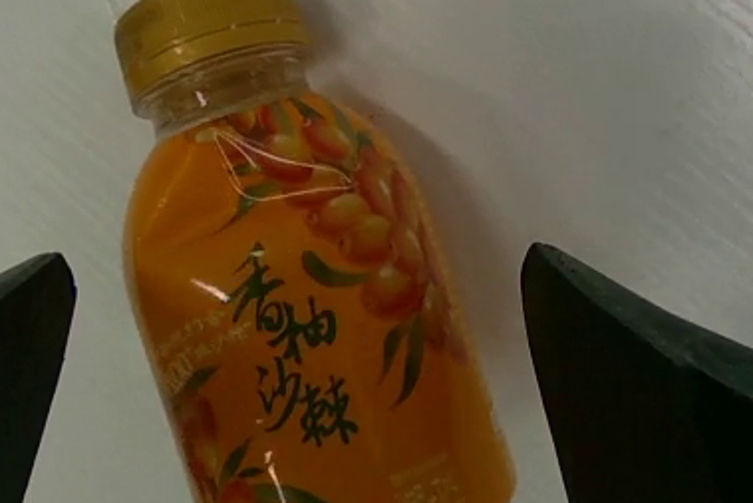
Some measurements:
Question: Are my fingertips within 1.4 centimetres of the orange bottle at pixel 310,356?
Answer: no

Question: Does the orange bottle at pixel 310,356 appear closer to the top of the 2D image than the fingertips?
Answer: no

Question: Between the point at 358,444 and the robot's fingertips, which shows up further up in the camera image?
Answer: the robot's fingertips

